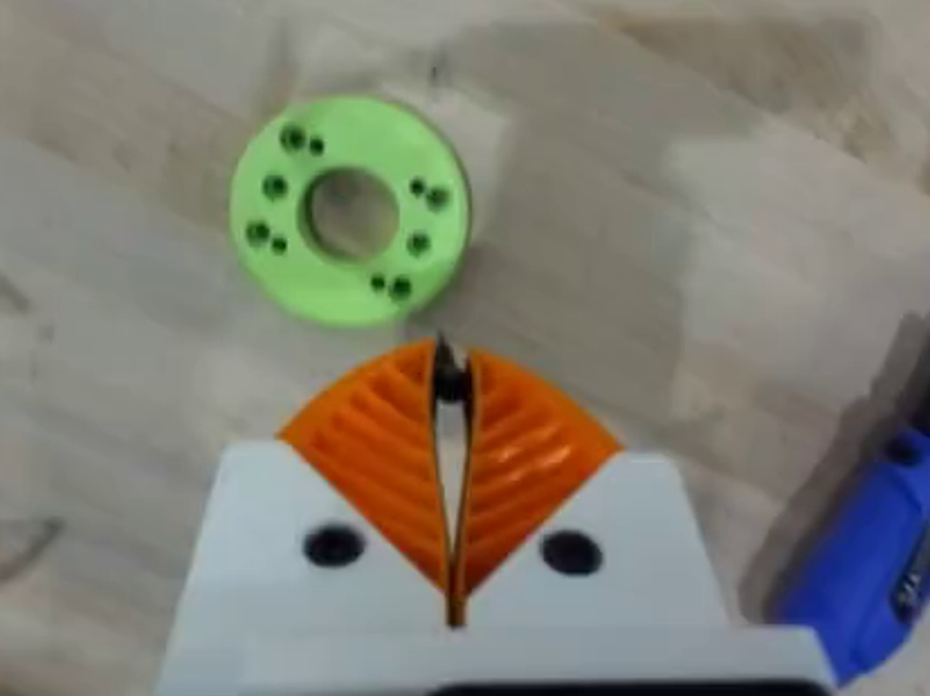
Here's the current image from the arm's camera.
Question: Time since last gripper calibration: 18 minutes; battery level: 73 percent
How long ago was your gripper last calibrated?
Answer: 18 minutes ago.

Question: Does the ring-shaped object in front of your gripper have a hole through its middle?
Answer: Yes, it has a round hole through its middle.

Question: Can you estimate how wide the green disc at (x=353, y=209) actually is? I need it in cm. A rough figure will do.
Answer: Approximately 9cm.

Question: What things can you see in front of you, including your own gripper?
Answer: I can see a light green ring with small holes, a blue object at the right edge, and my orange and white gripper over a pale, wood-like surface.

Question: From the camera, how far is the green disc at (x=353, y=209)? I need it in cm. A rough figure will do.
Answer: Approximately 32cm.

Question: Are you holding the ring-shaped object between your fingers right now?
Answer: No, it's beyond the fingertips.

